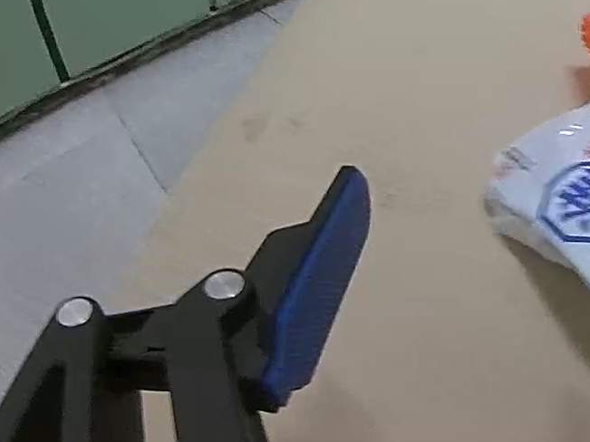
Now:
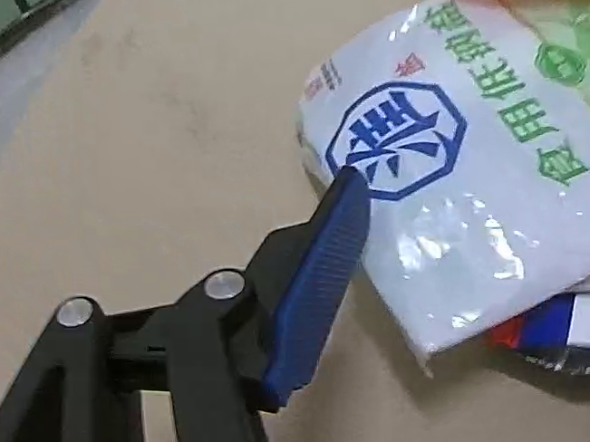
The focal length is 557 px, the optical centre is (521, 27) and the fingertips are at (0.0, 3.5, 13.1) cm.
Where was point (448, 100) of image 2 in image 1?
out of view
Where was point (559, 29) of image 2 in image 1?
out of view
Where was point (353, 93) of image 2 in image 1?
[549, 171]
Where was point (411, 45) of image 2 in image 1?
out of view
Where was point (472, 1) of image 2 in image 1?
out of view
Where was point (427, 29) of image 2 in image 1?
out of view
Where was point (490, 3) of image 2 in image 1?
out of view
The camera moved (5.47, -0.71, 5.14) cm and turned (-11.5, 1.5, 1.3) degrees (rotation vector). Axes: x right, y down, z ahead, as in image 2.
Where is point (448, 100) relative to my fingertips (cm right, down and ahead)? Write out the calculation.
Same point in image 1: out of view, so can't triangulate
Depth by eye: about 14.7 cm
Right of the camera = (x - centre x) * depth / focal length = (448 - 521) * 14.7 / 557 = -1.9 cm
Down from the camera = (y - centre y) * depth / focal length = (100 - 27) * 14.7 / 557 = 1.9 cm
From the fingertips = (right, down, depth) - fingertips = (-1.9, 1.9, 14.7) - (0.0, 3.5, 13.1) = (-1.9, -1.6, 1.6) cm
Between the fingers? no
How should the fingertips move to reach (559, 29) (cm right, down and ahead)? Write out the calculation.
Same point in image 1: out of view, so can't triangulate
Depth by eye: about 17.9 cm
Right of the camera = (x - centre x) * depth / focal length = (559 - 521) * 17.9 / 557 = 1.2 cm
Down from the camera = (y - centre y) * depth / focal length = (29 - 27) * 17.9 / 557 = 0.1 cm
From the fingertips = (right, down, depth) - fingertips = (1.2, 0.1, 17.9) - (0.0, 3.5, 13.1) = (1.2, -3.4, 4.8) cm
Between the fingers? no
